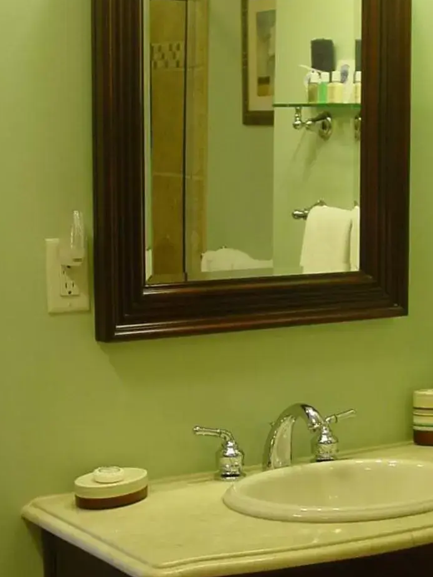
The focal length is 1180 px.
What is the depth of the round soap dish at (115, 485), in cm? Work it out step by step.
Endpoints: (74, 487), (148, 487)
Actual span ≈ 12.1 cm
Span in pixels = 148 - 74 = 74 px
Distance = focal length · actual span / span in pixels = 1180 · 12.1 / 74 = 192.9 cm
